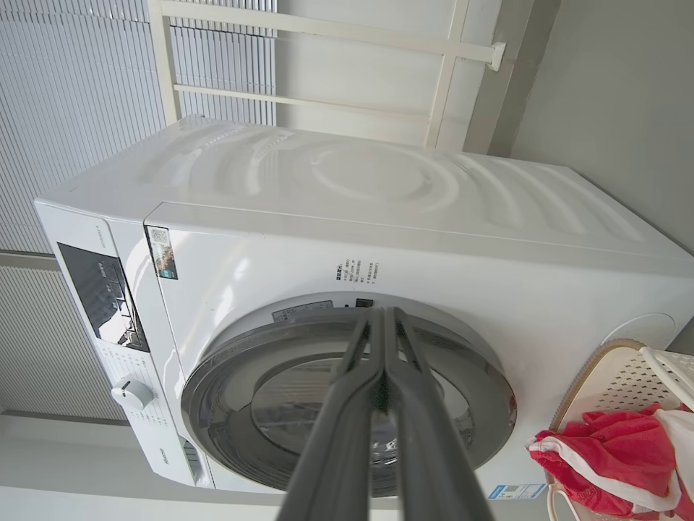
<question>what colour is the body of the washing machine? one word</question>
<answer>White</answer>
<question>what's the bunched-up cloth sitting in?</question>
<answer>The cloth is in a basket with small holes in its side.</answer>
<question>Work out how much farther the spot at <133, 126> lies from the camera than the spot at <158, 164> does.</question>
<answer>29.5 inches</answer>
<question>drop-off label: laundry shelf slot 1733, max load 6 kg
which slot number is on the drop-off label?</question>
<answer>The drop-off label says slot 1733.</answer>
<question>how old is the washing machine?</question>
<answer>I can't tell the washing machine's age from a photo.</answer>
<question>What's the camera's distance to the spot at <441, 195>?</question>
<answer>20.4 inches</answer>
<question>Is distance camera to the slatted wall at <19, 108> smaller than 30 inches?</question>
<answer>No</answer>
